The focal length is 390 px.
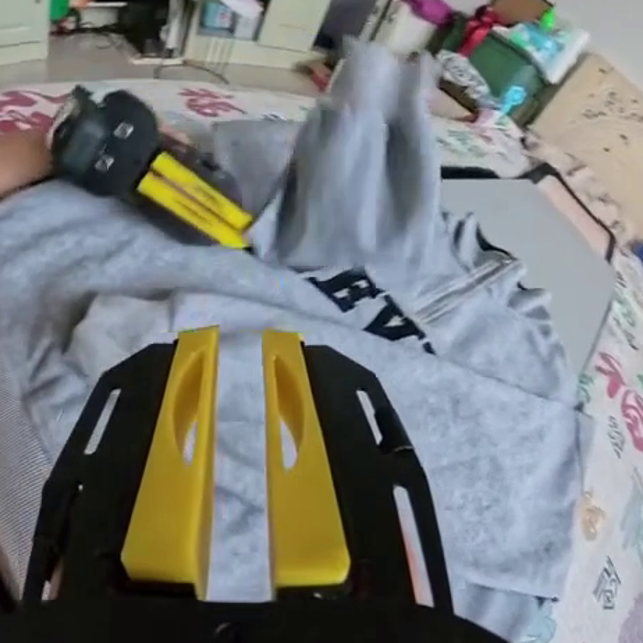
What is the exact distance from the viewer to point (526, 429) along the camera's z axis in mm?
552

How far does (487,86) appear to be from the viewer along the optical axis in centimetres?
216.5

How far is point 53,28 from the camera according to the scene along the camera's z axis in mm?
2090

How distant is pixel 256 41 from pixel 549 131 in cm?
235.8

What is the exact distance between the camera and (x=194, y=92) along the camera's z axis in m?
0.84

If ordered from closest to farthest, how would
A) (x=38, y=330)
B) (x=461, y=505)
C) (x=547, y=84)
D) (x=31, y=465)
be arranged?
(x=31, y=465) < (x=38, y=330) < (x=461, y=505) < (x=547, y=84)

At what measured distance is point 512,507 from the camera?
45.6cm

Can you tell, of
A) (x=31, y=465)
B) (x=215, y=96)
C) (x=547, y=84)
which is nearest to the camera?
(x=31, y=465)

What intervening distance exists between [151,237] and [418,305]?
0.41m

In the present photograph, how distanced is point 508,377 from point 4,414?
0.69 m

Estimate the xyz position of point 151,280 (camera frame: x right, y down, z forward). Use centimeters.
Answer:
(-19.8, -5.0, 42.7)

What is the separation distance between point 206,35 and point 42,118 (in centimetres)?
272.8

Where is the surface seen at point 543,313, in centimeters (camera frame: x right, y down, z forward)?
(46.2, -1.9, 75.9)

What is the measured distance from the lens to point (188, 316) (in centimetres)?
38.3

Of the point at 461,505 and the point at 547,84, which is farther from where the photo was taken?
the point at 547,84

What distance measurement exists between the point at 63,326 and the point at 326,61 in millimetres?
3790

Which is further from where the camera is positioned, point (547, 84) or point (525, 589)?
point (547, 84)

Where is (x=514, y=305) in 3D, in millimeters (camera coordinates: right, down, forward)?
(390, -34, 754)

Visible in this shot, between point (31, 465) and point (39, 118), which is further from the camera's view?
point (39, 118)

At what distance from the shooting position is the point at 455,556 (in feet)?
1.26

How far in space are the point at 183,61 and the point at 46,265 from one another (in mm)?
2885

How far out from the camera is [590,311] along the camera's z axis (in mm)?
1038

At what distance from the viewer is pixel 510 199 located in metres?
1.29
